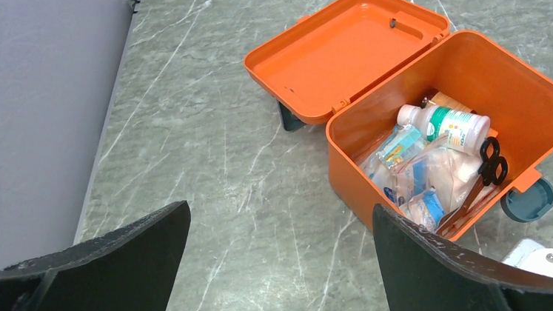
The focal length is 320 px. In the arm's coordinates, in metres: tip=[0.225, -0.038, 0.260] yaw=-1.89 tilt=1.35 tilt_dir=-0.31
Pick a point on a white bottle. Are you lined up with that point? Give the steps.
White bottle: at (436, 120)
Where the gripper would land if lowered straight down: (299, 282)
Offset right in the image: about 0.162 m
Offset up in the image: about 0.169 m
Image right, in the arm's axes = (cos(yaw), sin(yaw)) = (cos(-1.89), sin(-1.89)) = (-0.314, -0.949)
Image up, in the arm's axes = (-sin(yaw), cos(yaw)) = (0.949, -0.314)
Move = offset right * image right + offset up * image up = 0.162 * (-0.314, -0.949) + 0.169 * (0.949, -0.314) = (0.110, -0.207) m
New position = tip + move = (0.225, -0.038) + (0.110, -0.207) = (0.335, -0.245) m
Distance to move = sqrt(0.110^2 + (-0.207)^2) = 0.234 m
Lined up (within 0.02 m)? 0.234 >= 0.02, so no
